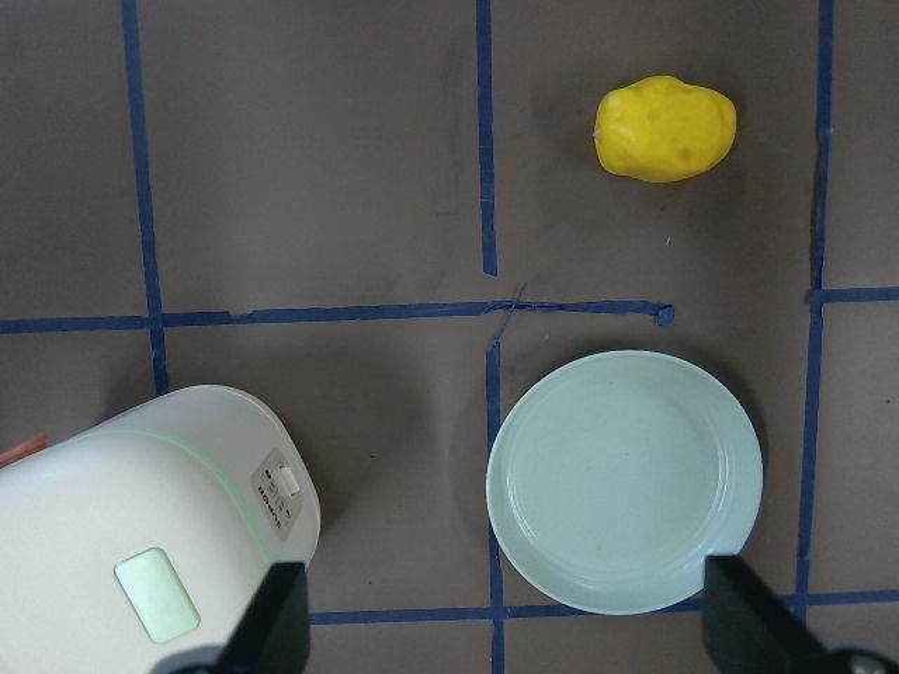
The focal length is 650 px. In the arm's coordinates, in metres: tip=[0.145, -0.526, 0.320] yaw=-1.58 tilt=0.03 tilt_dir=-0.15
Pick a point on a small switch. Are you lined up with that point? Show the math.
Small switch: pixel (288, 485)
Spot straight below the gripper: (468, 382)
Error right in the image ≈ -0.115 m
Error up in the image ≈ -0.050 m
Image right, in the arm's axes = (cos(yaw), sin(yaw)) = (cos(-1.58), sin(-1.58)) = (-0.009, -1.000)
Image up, in the arm's axes = (-sin(yaw), cos(yaw)) = (1.000, -0.009)
Move = error right * image right + error up * image up = -0.115 * (-0.009, -1.000) + (-0.050) * (1.000, -0.009) = (-0.049, 0.115) m
Goal = tip + move = (0.145, -0.526) + (-0.049, 0.115) = (0.096, -0.411) m
Distance to move = sqrt((-0.049)^2 + 0.115^2) = 0.125 m
Lined up (within 0.02 m)? 0.125 >= 0.02, so no
